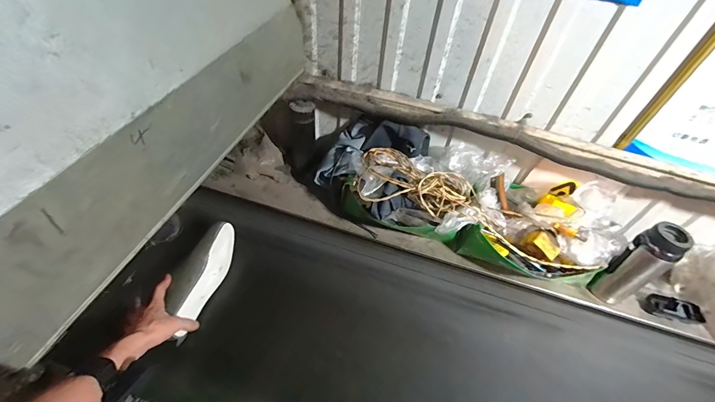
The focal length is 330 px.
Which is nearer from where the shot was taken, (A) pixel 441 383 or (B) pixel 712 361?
(A) pixel 441 383

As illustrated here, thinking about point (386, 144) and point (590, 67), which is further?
point (386, 144)

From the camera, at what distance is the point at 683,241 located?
2.282 ft

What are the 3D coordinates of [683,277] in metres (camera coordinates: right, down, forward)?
(0.858, 0.200, 0.872)

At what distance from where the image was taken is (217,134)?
47.1cm

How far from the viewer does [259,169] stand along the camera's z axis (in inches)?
46.42

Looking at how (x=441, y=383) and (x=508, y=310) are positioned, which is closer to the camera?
(x=441, y=383)

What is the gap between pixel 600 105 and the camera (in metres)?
0.724

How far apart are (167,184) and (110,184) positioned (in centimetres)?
7.8

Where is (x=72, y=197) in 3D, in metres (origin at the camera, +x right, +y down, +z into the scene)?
(-0.246, -0.003, 0.287)

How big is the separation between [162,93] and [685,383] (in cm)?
122.7

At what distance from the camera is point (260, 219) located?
1016 mm

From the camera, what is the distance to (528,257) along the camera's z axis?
839 mm

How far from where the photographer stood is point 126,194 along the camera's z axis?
1.141 feet

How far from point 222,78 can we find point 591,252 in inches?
34.69

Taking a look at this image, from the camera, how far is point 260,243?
0.933 m

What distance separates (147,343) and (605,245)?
1.010 m

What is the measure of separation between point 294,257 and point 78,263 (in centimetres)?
61.5

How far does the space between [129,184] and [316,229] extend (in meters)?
0.675

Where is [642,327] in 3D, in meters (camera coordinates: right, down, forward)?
(0.765, 0.340, 0.891)

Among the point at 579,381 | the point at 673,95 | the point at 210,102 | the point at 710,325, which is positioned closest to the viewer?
the point at 210,102

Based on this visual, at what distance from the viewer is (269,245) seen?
0.928 m

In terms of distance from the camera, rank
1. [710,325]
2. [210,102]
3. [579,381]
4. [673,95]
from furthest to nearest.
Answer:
[710,325], [579,381], [673,95], [210,102]
